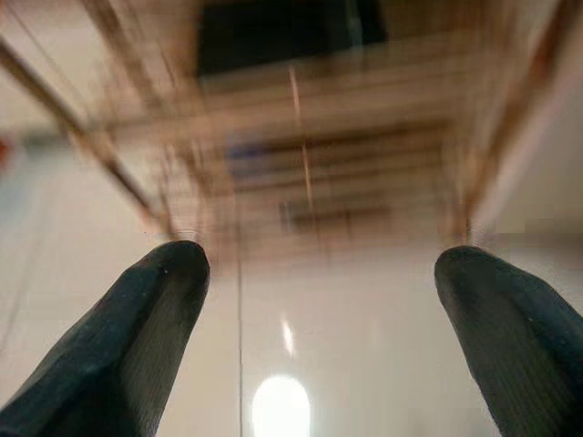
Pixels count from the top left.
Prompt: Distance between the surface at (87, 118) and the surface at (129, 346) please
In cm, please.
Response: Around 53.6 cm.

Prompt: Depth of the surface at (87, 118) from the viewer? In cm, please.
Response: Around 50.1 cm.

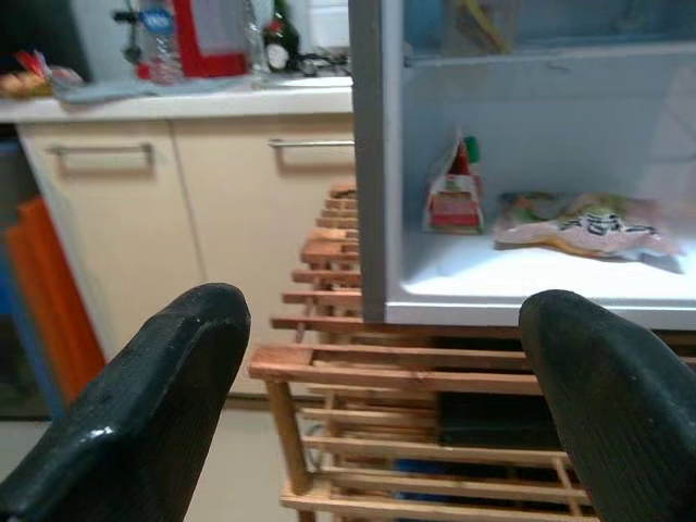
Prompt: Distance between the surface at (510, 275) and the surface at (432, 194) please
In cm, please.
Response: Around 11.7 cm.

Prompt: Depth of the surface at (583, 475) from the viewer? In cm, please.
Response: Around 7.9 cm.

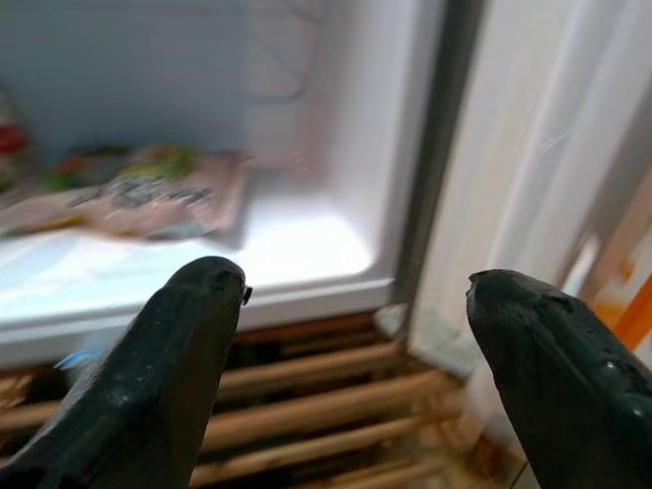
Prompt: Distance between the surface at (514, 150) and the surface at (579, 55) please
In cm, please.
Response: Around 3.5 cm.

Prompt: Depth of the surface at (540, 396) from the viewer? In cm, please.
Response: Around 7.1 cm.

